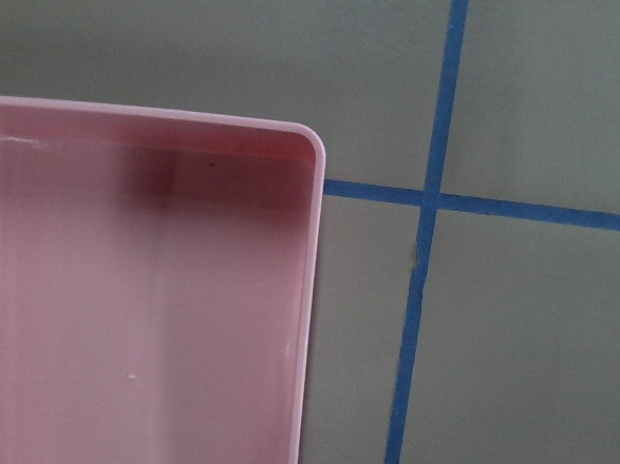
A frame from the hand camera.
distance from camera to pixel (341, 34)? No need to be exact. ~0.30m.
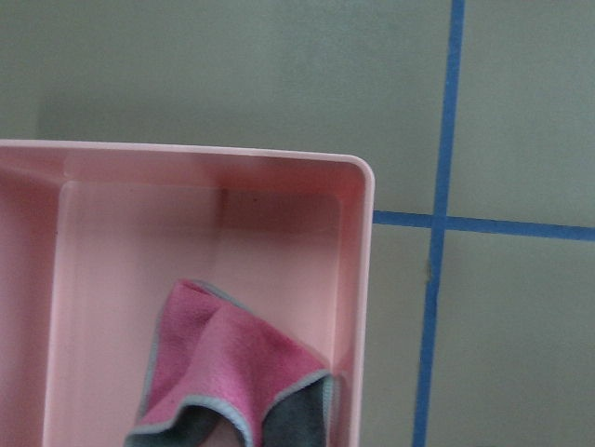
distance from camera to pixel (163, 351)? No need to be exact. ~0.32m.
